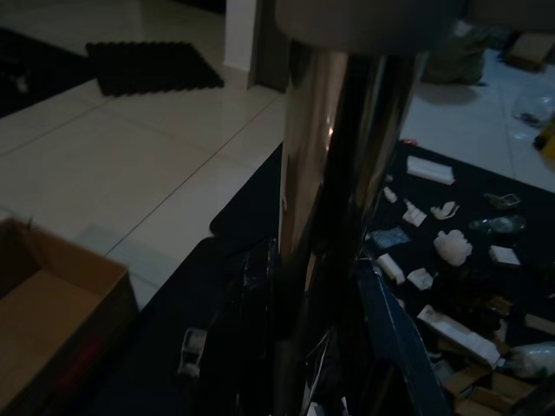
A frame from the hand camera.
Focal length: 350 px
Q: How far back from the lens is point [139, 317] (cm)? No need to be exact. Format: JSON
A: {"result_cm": 76}
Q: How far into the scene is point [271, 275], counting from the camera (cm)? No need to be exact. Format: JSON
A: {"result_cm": 8}
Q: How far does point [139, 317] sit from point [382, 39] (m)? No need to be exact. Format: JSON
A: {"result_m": 0.82}
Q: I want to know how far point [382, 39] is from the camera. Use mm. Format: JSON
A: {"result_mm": 61}
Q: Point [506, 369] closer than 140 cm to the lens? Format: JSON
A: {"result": true}
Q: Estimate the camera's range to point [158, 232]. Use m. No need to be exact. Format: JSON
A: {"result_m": 0.94}
